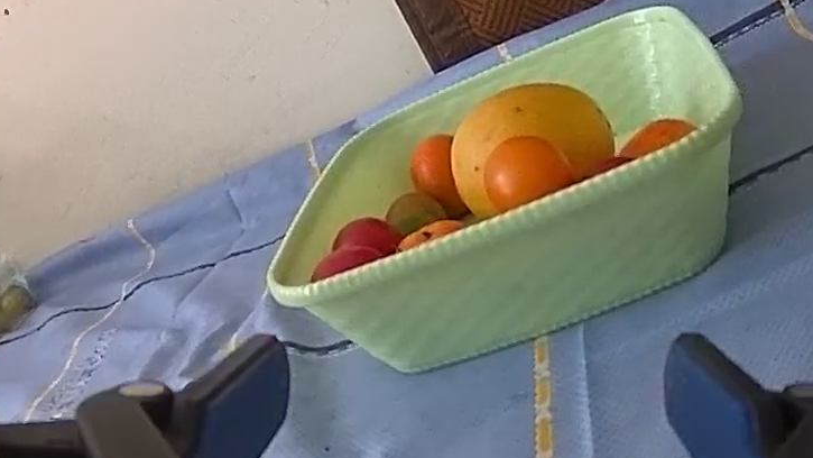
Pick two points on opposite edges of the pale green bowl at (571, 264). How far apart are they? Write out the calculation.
True size ≈ 15.9 cm
Edges: (273, 295), (740, 113)
Size in the image = √((740 - 273)² + (295 - 113)²) = 501 px
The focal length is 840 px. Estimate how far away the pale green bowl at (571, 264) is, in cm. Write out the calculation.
Depth = focal length · true size / size in the image = 840 · 15.9 / 501 = 26.7 cm
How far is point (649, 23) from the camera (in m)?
0.378
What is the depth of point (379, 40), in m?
0.556
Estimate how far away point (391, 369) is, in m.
0.299
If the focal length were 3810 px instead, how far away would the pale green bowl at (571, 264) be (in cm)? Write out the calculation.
Depth = focal length · true size / size in the image = 3810 · 15.9 / 501 = 120.9 cm
